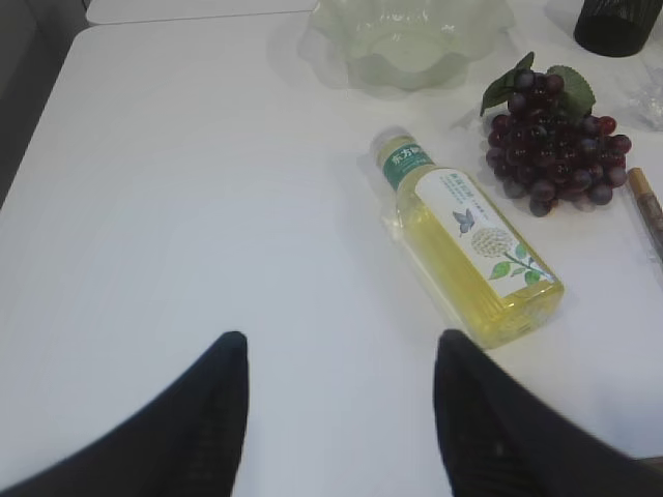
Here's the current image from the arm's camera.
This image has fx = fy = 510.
Does the green leaf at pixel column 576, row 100 fall inside the right half of the frame?
=> yes
If a scanner read this picture from top to bottom, which of the bottle at pixel column 502, row 290 or the green leaf would get scanned last?
=> the bottle
